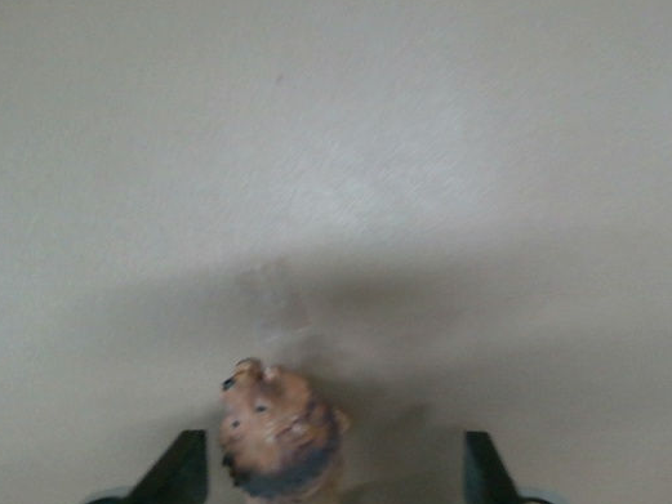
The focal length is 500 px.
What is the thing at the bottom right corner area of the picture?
A dark gripper finger.
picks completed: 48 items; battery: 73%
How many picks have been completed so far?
48 items have been picked so far.
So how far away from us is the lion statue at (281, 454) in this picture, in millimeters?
136
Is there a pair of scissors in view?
No, there isn't.
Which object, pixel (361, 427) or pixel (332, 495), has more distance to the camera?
pixel (361, 427)
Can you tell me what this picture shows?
A small brown animal figurine with dark markings sits near two dark gripper fingertips, against a plain pale surface.
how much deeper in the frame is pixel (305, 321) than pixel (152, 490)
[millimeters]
82
